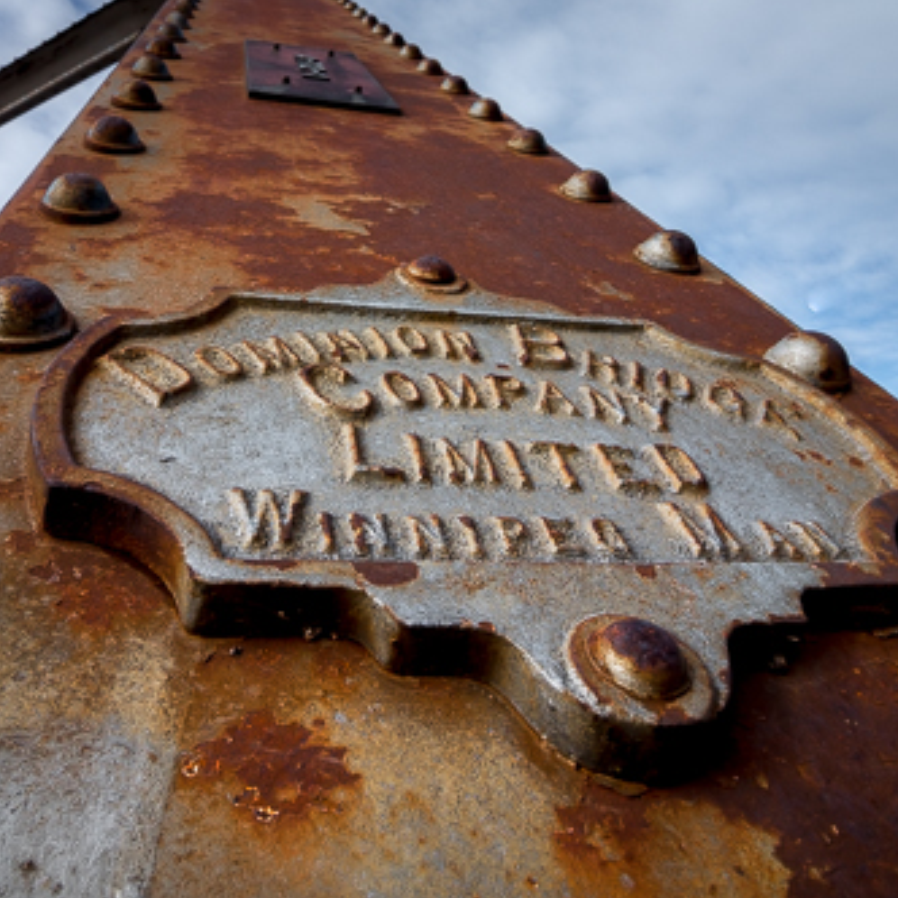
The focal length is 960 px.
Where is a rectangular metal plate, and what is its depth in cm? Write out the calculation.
Position in the image: (312, 77)
Endpoints: (247, 63), (401, 109)
Span in the image = sqrt((401 - 247)**2 + (109 - 63)**2) = 161 px
Real span ~ 17.0 cm
Distance from the camera = focal length * real span / span in the image = 960 * 17.0 / 161 = 101.4 cm
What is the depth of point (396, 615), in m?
0.33
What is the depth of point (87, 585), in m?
0.34
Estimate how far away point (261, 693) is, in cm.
31.9
